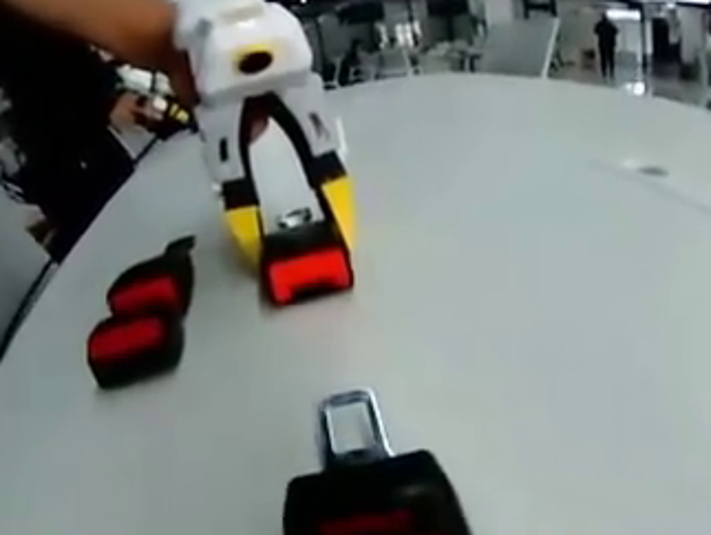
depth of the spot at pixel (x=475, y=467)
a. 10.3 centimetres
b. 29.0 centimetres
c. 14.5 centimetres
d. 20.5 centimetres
c. 14.5 centimetres
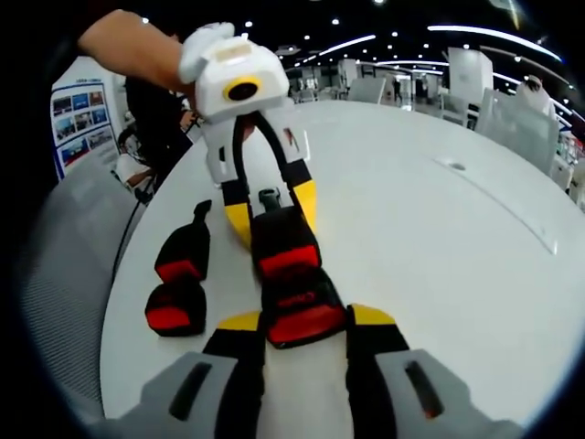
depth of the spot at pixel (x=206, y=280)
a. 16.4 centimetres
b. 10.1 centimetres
a. 16.4 centimetres
